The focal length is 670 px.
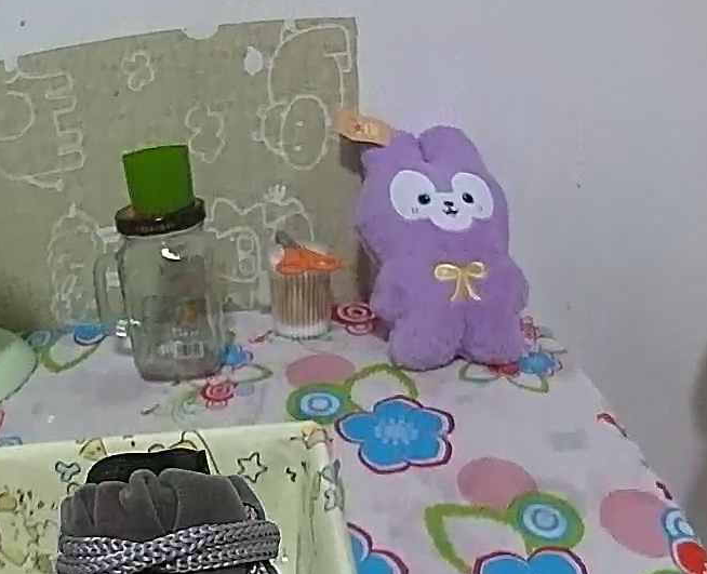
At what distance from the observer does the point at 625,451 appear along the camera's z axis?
44.0 cm

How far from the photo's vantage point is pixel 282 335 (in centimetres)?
60.6

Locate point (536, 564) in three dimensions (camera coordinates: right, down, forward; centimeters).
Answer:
(10.8, 14.6, 33.9)

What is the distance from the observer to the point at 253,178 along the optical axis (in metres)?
0.626

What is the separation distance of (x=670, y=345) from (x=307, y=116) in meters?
0.500

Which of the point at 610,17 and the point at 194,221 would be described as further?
the point at 610,17

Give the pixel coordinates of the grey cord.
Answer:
(162, 556)

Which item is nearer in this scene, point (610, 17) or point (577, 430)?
point (577, 430)

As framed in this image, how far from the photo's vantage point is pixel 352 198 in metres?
0.647

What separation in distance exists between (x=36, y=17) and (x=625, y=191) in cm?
60.7

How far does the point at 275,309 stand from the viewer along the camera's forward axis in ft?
1.973

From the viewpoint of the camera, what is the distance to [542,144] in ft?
2.140

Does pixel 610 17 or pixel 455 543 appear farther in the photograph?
pixel 610 17

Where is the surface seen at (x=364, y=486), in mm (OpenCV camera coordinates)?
(9, 123, 401)

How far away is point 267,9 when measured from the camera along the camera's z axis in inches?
22.56

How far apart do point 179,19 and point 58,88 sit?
12.9 cm

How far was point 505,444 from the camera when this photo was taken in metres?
0.445

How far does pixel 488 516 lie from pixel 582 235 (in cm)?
40.5
